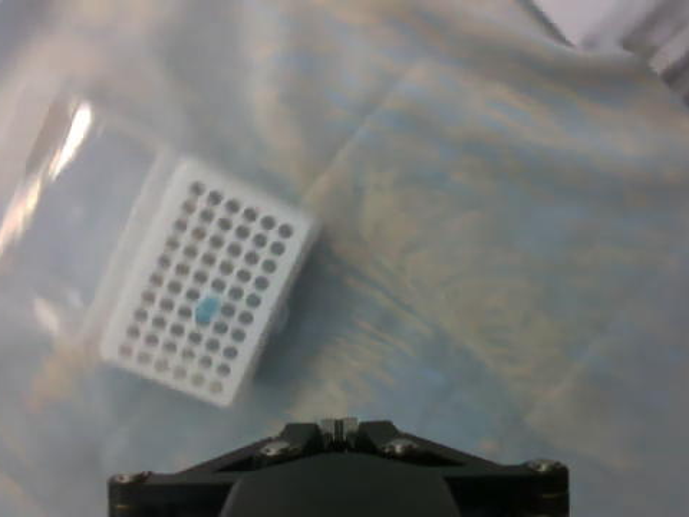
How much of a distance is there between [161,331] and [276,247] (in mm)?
77

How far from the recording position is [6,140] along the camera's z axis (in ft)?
1.273

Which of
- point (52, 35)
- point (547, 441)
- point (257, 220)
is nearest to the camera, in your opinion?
point (257, 220)

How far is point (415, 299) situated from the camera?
416mm

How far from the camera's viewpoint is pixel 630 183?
408 millimetres

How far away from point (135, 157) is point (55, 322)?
0.115 metres

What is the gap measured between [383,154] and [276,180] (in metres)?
0.069

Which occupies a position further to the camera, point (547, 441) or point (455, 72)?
point (547, 441)

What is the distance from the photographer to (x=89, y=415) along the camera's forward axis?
1.371 feet

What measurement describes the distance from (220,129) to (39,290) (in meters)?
0.149

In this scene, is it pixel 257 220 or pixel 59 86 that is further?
pixel 59 86

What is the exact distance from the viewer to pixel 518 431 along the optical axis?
0.431 meters

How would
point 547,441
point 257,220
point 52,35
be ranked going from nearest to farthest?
point 257,220, point 52,35, point 547,441

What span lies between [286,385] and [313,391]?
0.018 meters

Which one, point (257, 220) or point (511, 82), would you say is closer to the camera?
point (257, 220)

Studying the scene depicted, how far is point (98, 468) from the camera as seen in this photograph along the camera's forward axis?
42.3cm

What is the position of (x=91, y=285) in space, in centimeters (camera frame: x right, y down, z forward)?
(-15.7, 1.6, 40.4)

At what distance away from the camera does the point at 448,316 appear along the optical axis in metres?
0.418

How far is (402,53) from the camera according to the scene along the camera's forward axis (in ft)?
1.281

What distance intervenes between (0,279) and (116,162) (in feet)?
0.334

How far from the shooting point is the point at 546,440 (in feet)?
1.419

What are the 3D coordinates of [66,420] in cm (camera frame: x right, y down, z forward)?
(-17.7, 10.3, 41.7)

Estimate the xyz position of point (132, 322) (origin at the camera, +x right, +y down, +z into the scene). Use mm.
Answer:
(-115, 35, 354)
